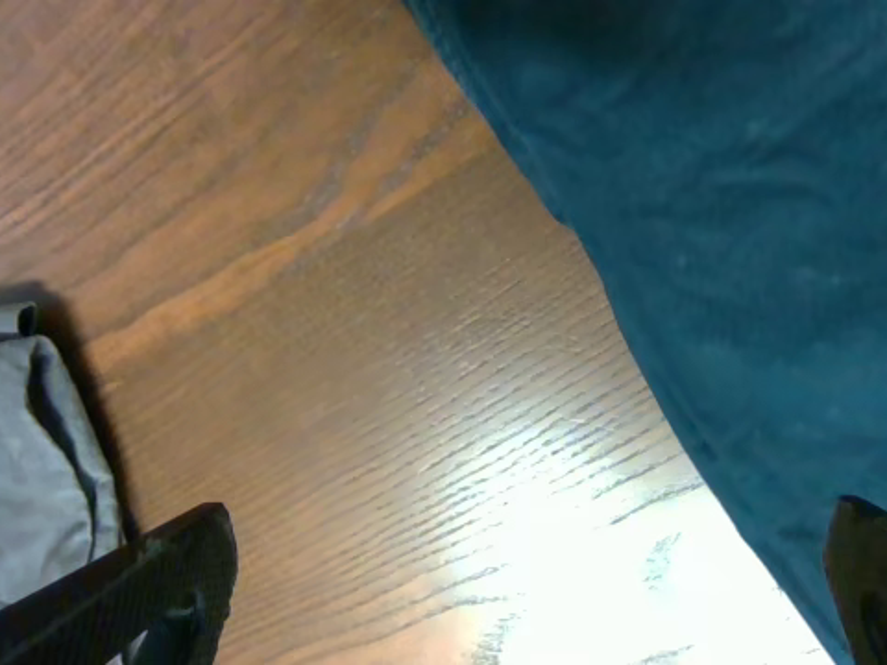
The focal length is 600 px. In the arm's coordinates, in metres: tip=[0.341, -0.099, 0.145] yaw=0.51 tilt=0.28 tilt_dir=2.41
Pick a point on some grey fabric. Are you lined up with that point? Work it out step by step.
Grey fabric: at (26, 486)
Spot straight below the gripper: (562, 353)
Offset right in the image ≈ -0.260 m
Offset up in the image ≈ -0.072 m
Image right, in the arm's axes = (cos(yaw), sin(yaw)) = (cos(0.51), sin(0.51)) = (0.873, 0.488)
Image up, in the arm's axes = (-sin(yaw), cos(yaw)) = (-0.488, 0.873)
Move = offset right × image right + offset up × image up = -0.260 × (0.873, 0.488) + (-0.072) × (-0.488, 0.873) = (-0.192, -0.190) m
New position = tip + move = (0.341, -0.099) + (-0.192, -0.190) = (0.149, -0.289) m
Distance to move = √((-0.192)² + (-0.190)²) = 0.270 m
Lined up (within 0.02 m)? 0.270 ≥ 0.02, so no
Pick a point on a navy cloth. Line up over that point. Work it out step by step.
Navy cloth: at (823, 167)
Spot straight below the gripper: (562, 353)
Offset right in the image ≈ 0.095 m
Offset up in the image ≈ 0.074 m
Image right, in the arm's axes = (cos(yaw), sin(yaw)) = (cos(0.51), sin(0.51)) = (0.873, 0.488)
Image up, in the arm's axes = (-sin(yaw), cos(yaw)) = (-0.488, 0.873)
Move = offset right × image right + offset up × image up = 0.095 × (0.873, 0.488) + 0.074 × (-0.488, 0.873) = (0.047, 0.111) m
New position = tip + move = (0.341, -0.099) + (0.047, 0.111) = (0.388, 0.012) m
Distance to move = √(0.047² + 0.111²) = 0.121 m
Already lined up (within 0.02 m)? 0.121 ≥ 0.02, so no
